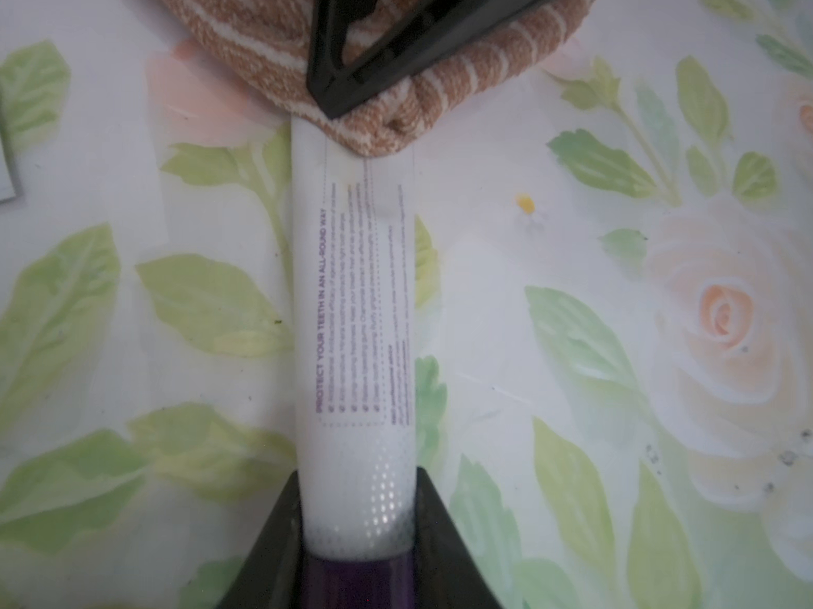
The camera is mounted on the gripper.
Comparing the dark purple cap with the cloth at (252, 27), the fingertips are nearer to the dark purple cap.
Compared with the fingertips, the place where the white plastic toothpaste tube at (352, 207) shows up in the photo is higher.
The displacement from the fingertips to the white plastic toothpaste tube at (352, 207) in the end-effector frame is 4 millimeters to the left, 62 millimeters up and 46 millimeters forward.
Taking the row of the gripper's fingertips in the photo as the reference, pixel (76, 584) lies below it.
